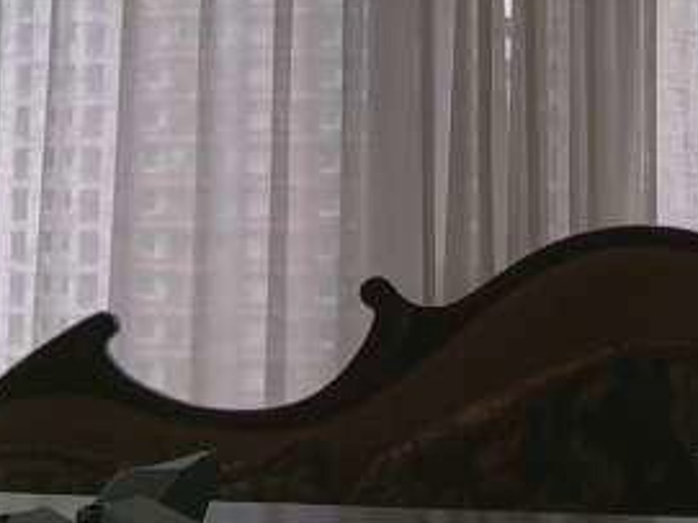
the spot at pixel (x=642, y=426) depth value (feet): 5.1
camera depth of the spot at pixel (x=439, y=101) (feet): 8.1
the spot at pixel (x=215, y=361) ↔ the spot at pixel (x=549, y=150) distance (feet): 3.2
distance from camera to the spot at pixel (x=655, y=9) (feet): 7.9
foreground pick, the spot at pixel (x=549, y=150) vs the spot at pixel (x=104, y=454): spot at pixel (x=104, y=454)
